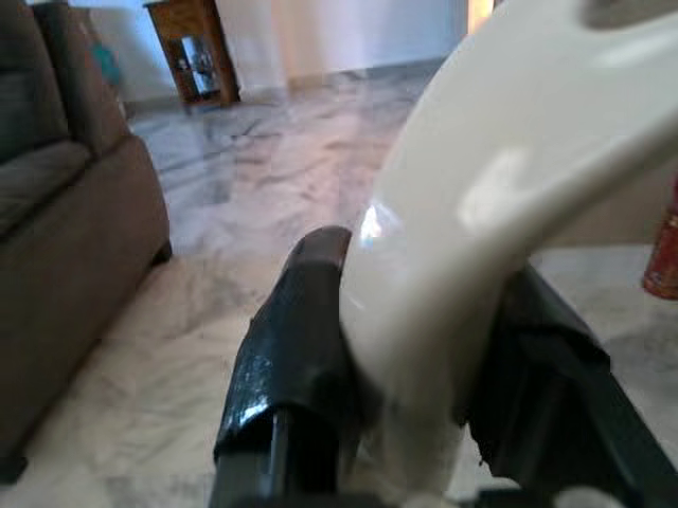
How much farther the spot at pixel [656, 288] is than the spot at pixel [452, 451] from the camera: 99 centimetres.
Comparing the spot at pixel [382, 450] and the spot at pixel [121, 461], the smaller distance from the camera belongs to the spot at pixel [382, 450].
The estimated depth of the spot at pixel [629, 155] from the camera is 5 centimetres.
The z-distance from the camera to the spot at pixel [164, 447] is 98 centimetres.
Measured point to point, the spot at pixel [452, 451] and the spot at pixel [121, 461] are 111 centimetres apart.
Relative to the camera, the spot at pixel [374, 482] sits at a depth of 8 centimetres.
